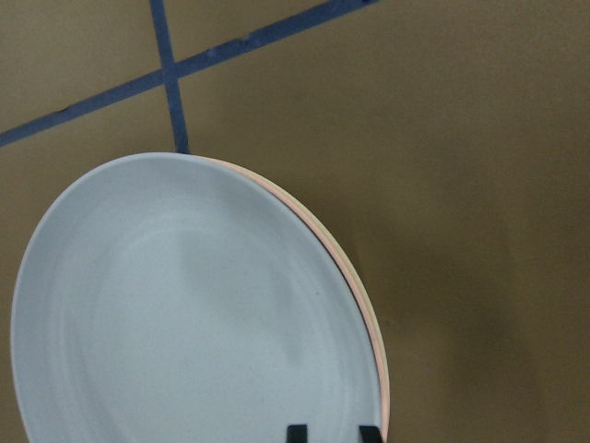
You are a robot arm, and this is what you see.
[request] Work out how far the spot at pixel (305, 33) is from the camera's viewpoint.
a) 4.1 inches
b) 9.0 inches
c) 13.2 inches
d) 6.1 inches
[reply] b
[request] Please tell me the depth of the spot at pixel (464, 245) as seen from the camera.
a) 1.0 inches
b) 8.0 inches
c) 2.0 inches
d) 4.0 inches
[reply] b
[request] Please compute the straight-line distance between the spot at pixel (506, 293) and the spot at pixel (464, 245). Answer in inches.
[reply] 1.1 inches
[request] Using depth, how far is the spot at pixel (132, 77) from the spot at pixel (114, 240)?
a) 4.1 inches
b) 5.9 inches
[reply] a
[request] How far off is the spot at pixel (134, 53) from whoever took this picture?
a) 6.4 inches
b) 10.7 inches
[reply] b
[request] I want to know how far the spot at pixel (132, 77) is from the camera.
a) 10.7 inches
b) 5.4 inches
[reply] a
